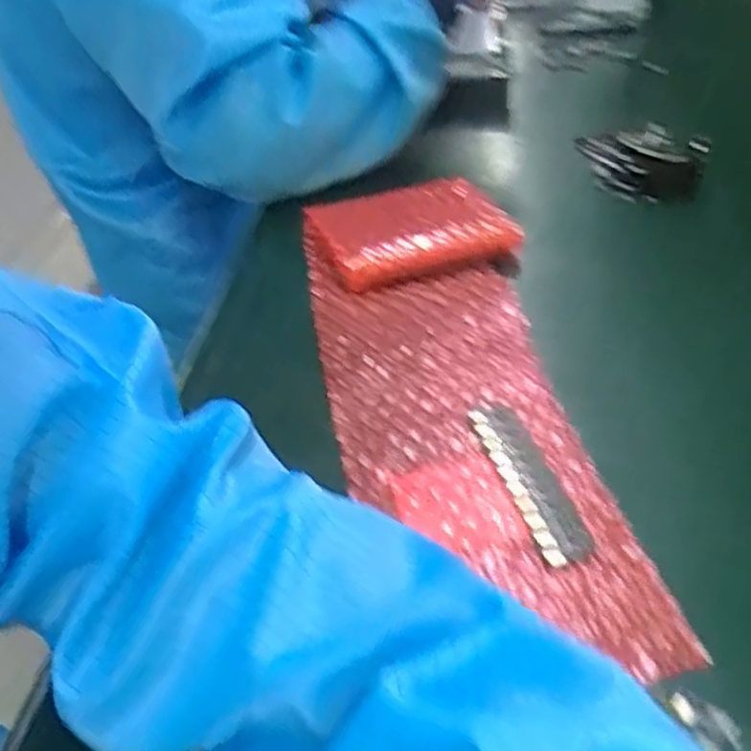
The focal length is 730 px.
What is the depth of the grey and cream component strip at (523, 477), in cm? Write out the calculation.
Opposite edges: (489, 405), (576, 563)
Actual span ≈ 8.7 cm
Apparent span = √((576 − 489)² + (563 − 405)²) = 180 px
Distance from the camera = focal length × actual span / apparent span = 730 × 8.7 / 180 = 35.3 cm
